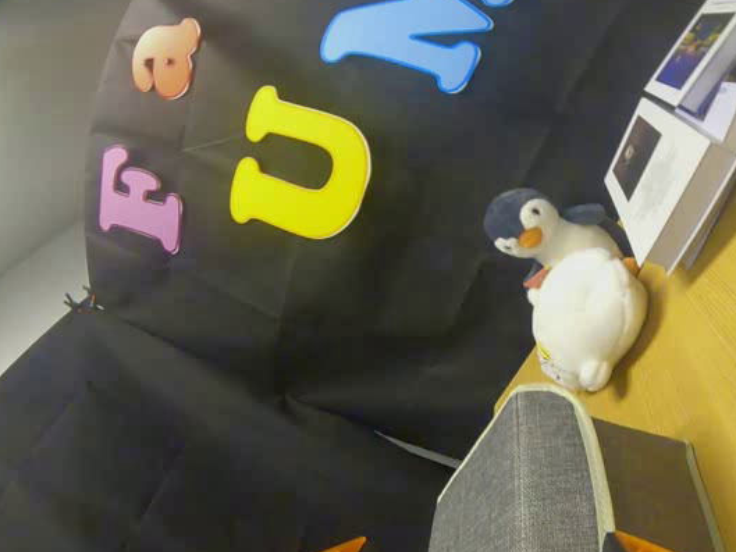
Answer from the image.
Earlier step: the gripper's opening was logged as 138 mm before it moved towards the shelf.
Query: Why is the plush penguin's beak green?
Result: It isn't green; it's orange.
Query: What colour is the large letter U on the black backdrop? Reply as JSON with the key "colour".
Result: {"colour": "yellow"}
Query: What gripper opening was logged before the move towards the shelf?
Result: 138 mm
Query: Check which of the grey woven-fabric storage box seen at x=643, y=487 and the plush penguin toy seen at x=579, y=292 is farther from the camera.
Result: the plush penguin toy
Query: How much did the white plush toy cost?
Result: I can't tell the white plush toy's price from the photo.
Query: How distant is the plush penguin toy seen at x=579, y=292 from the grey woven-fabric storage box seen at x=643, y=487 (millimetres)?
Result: 291 millimetres
